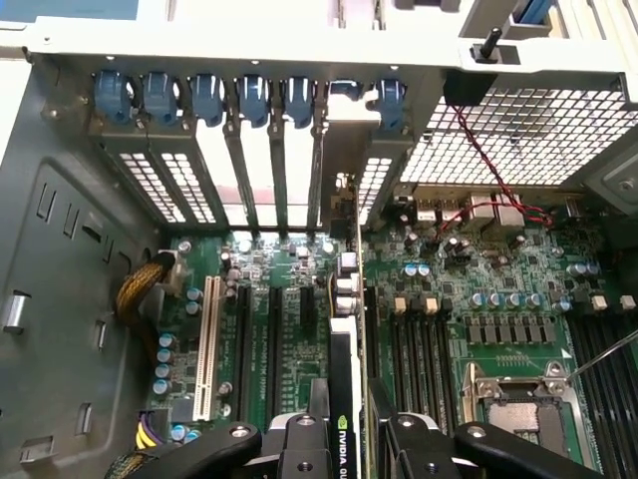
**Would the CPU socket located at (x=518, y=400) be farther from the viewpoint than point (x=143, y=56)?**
yep

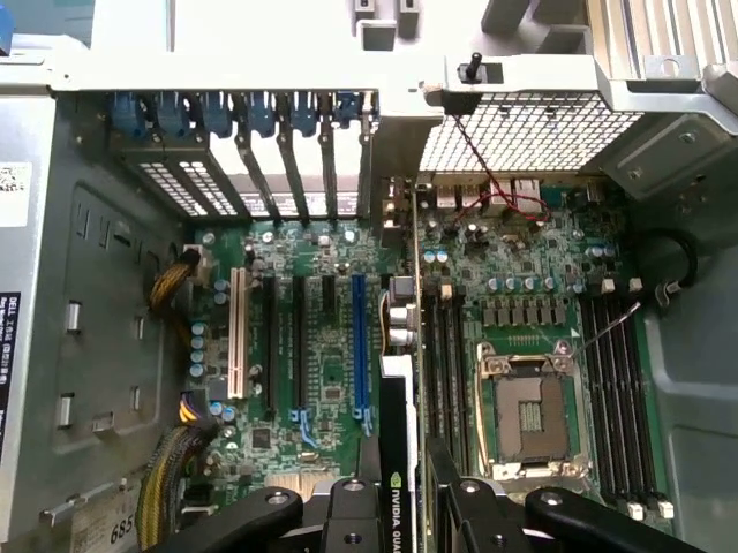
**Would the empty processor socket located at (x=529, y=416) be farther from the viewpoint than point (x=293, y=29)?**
nope

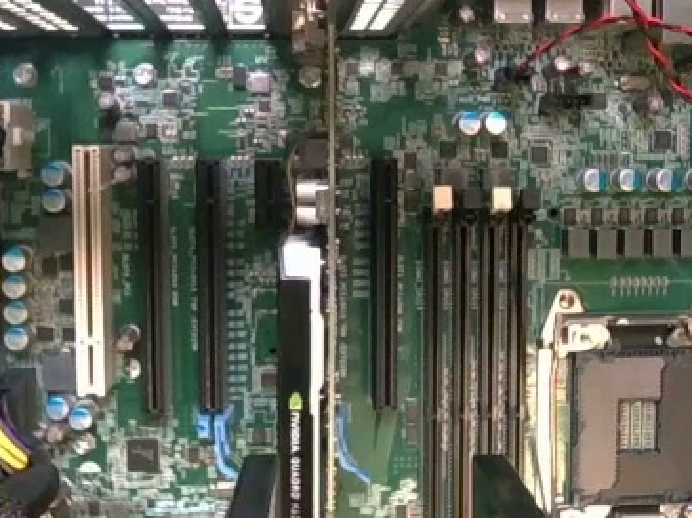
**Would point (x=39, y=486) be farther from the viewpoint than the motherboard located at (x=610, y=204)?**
nope

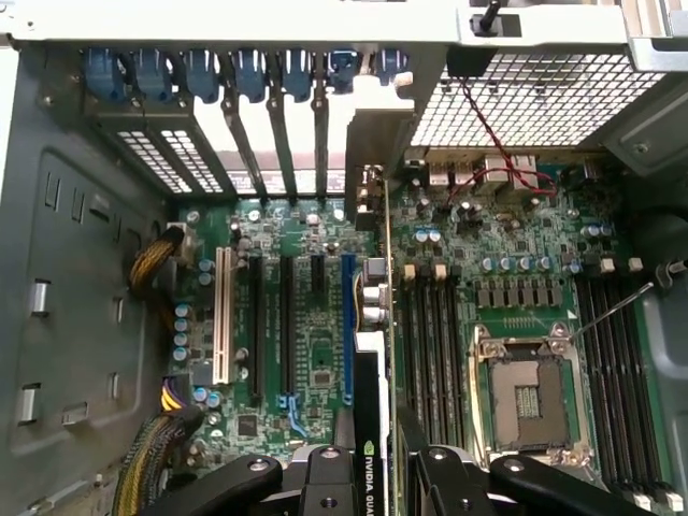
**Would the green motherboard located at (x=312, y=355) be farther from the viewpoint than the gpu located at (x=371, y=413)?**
yep

